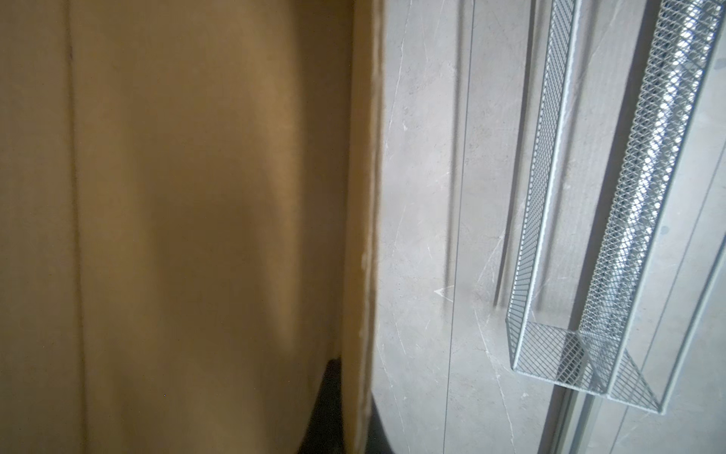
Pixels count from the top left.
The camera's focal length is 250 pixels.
**Question:** What's the distance to the point at <537, 93> from the camera position, in cm?
**Answer:** Roughly 30.9 cm.

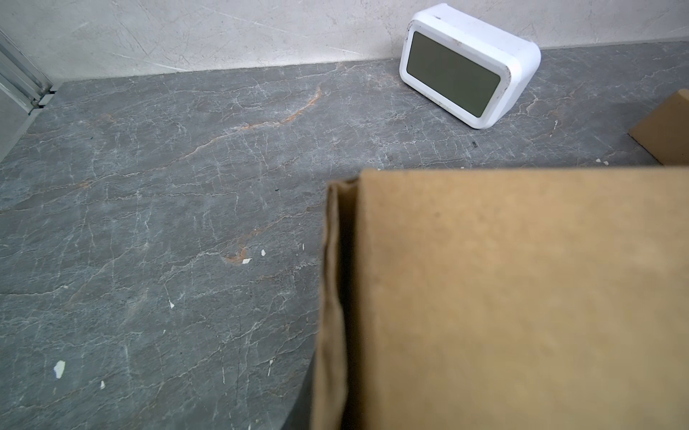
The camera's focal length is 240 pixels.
**Question:** What's the distance to the point at <478, 160> from the camera position, in cm?
**Answer:** Roughly 25.6 cm.

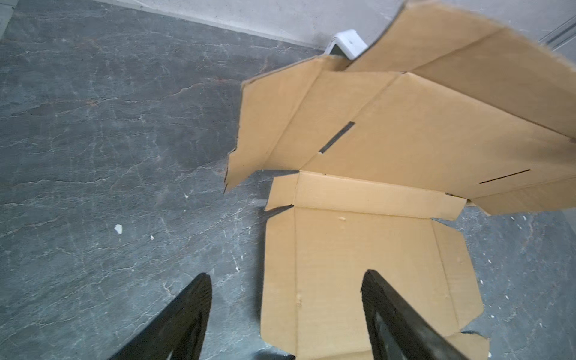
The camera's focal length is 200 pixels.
**Question:** What's the distance to the point at <163, 234> from the camera position, in cm?
**Answer:** Roughly 22.9 cm.

